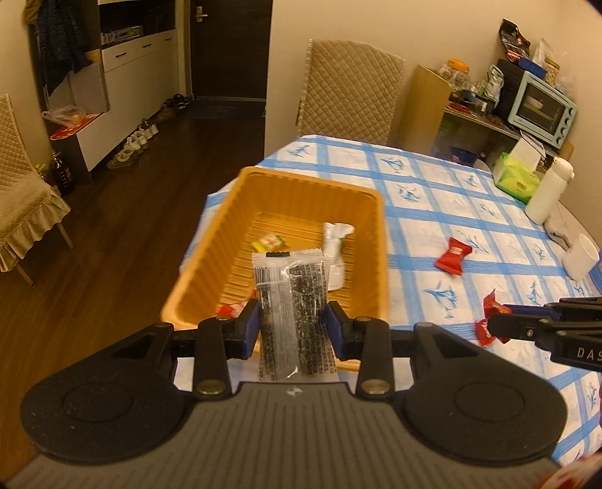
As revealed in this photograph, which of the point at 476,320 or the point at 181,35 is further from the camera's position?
the point at 181,35

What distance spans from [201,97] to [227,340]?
11.112 feet

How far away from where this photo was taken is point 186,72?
99.27 inches

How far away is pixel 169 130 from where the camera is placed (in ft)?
7.361

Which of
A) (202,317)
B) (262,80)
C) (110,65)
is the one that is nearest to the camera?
(202,317)

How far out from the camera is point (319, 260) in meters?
0.163

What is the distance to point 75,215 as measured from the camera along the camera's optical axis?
142.2cm

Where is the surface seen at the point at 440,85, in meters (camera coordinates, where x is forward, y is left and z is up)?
(0.910, -0.597, 0.621)

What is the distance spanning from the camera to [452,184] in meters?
0.587

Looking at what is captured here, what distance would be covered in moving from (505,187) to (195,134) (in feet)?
7.478

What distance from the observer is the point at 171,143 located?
6.807 ft

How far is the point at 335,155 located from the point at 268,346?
1.741 ft

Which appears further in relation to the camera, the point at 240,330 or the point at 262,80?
the point at 262,80

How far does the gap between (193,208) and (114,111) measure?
113.7 centimetres

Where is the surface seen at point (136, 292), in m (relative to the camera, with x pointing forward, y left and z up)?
(1.132, 0.725, -0.251)

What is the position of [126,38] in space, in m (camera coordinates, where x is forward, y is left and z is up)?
(1.668, 1.482, 1.764)

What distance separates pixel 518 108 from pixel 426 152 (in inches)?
22.68

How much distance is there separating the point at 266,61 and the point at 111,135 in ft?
5.546

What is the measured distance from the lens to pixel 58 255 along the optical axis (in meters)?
1.192

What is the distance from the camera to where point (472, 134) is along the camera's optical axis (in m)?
1.313

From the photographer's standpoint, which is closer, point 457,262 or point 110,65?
point 457,262

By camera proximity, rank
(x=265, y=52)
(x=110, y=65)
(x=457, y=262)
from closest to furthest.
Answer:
(x=457, y=262), (x=110, y=65), (x=265, y=52)

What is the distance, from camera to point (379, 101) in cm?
111.6
